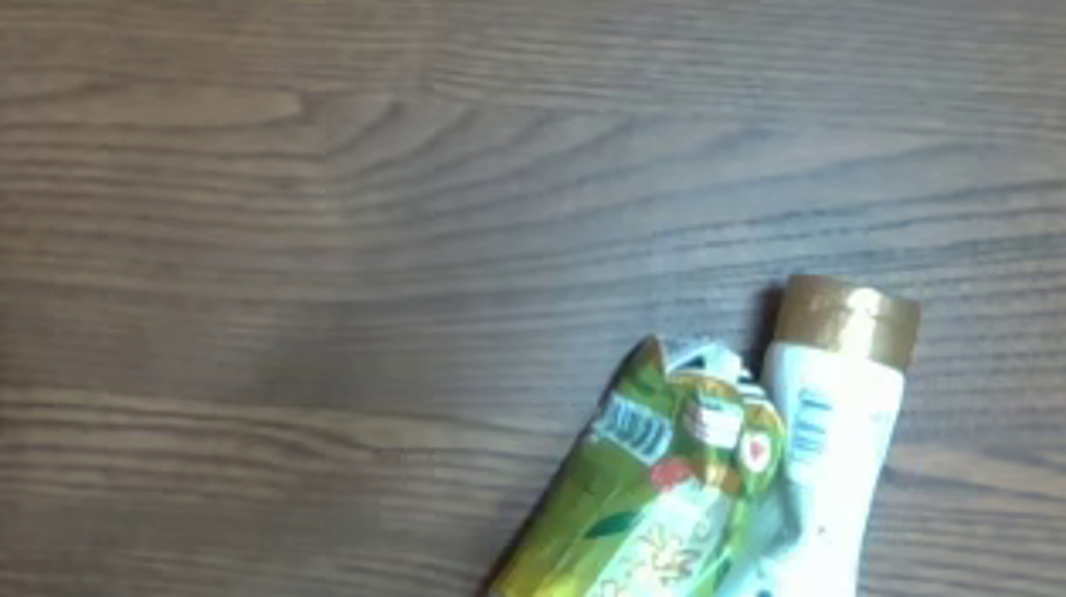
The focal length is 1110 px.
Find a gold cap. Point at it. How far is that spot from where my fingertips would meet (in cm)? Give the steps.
Where the fingertips would meet: pixel (539, 574), depth ≈ 9.5 cm
Gold cap: pixel (840, 317), depth ≈ 37.7 cm
Ahead = object depth - fingertip depth = 37.7 - 9.5 = 28.2 cm
Right of the fingertips ≈ 10.0 cm
Down from the fingertips ≈ 1.2 cm
Distance = √(ahead² + right² + down²) = √(28.2² + 10.0² + 1.2²) = 29.9 cm
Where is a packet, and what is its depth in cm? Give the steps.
Location: (599, 591)
Edge pixels: (550, 489), (716, 589)
Apparent size = √((716 - 550)² + (589 - 489)²) = 194 px
Real size ≈ 6.5 cm
Distance = focal length × real size / apparent size = 1110 × 6.5 / 194 = 37.2 cm
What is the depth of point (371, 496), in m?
0.408
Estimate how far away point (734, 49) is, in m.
0.447
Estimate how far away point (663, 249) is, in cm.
42.9
